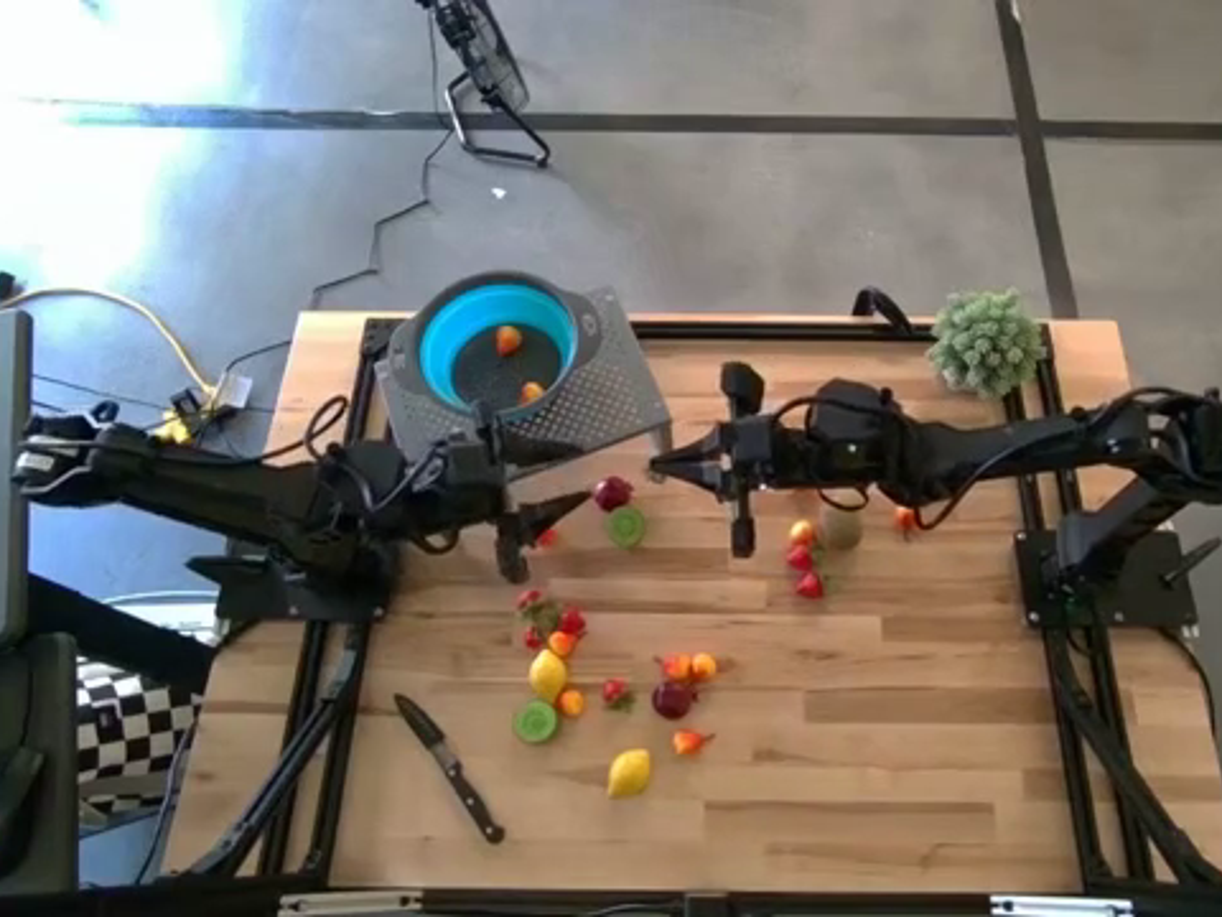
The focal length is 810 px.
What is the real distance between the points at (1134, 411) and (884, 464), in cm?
20.8
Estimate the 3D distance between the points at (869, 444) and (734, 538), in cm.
14.8
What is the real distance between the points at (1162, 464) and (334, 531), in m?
0.720
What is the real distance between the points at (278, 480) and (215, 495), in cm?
5.5
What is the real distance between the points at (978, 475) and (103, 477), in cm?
78.5
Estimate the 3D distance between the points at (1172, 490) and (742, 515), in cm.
36.5
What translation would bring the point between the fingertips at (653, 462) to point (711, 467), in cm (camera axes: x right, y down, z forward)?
5.6, 0.5, -2.2
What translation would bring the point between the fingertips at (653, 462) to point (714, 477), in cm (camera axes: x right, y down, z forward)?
5.9, 1.4, -2.6
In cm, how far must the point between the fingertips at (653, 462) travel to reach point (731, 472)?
7.8
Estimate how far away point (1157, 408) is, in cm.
68.2
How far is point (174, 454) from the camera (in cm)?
73.4
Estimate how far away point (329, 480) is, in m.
0.692
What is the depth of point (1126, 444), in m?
0.664
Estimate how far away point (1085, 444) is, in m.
0.684
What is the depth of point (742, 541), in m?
0.739
